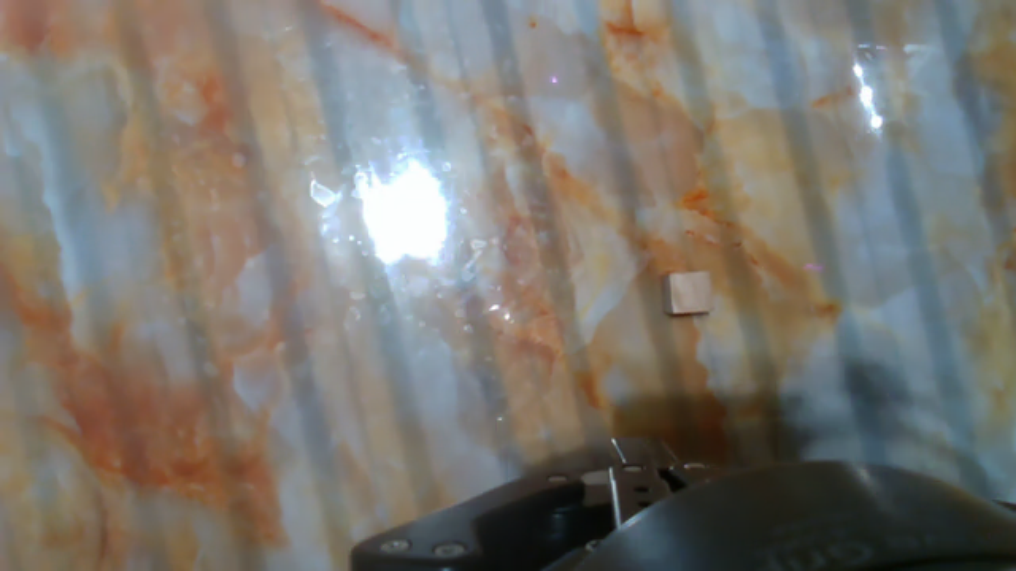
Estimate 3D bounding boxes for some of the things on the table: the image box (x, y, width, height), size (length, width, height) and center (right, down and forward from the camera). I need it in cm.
- small wooden cube: [664, 271, 49, 45], [2.2, 2.1, 2.0], [8.8, 0.4, 35.5] cm

